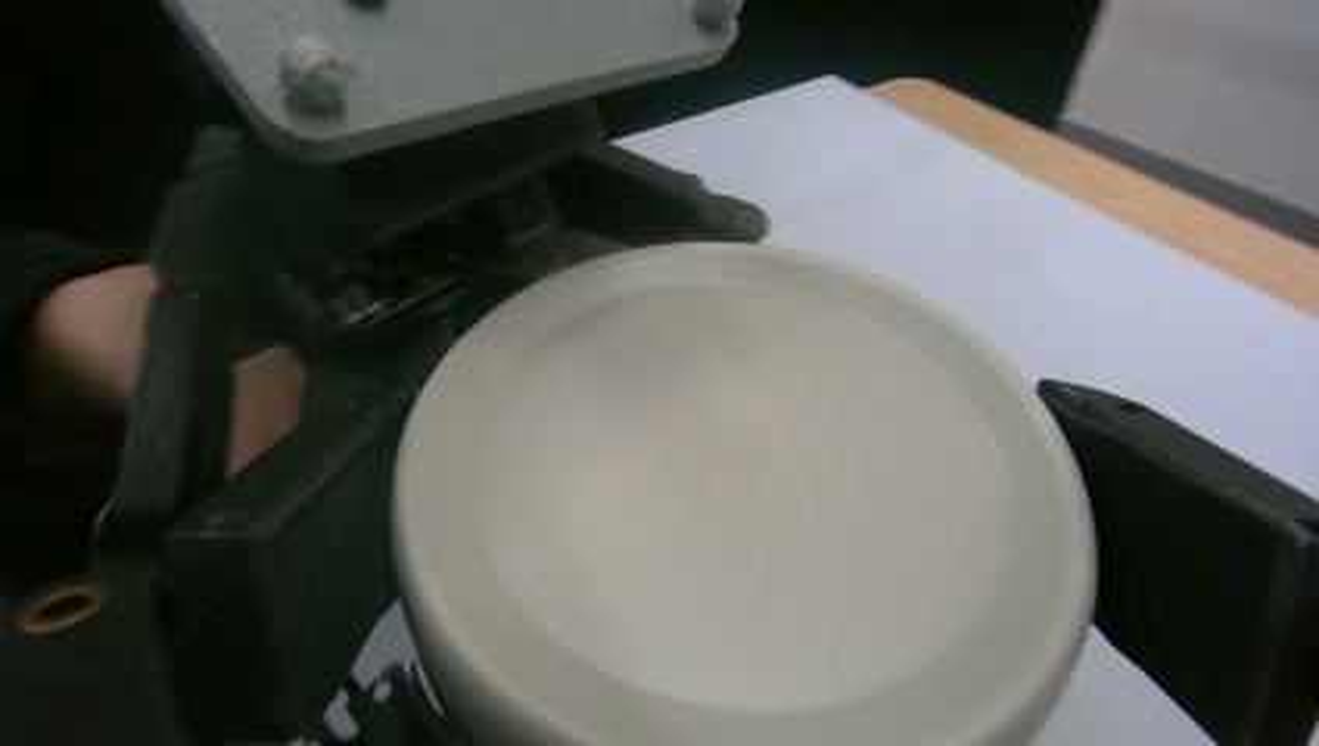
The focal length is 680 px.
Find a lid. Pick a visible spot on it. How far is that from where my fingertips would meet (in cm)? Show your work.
Where the fingertips would meet: pixel (711, 411), depth: about 11.2 cm
Lid: pixel (745, 542), depth: about 7.0 cm
Ahead = object depth - fingertip depth = 7.0 - 11.2 = -4.2 cm
Right of the fingertips: about 0.0 cm
Down from the fingertips: about 1.1 cm
Total distance = sqrt(ahead^2 + right^2 + down^2) = sqrt((-4.2)^2 + 0.0^2 + 1.1^2) = 4.3 cm
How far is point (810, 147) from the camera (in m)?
0.486
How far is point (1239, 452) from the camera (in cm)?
28.2
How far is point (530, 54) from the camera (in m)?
0.077
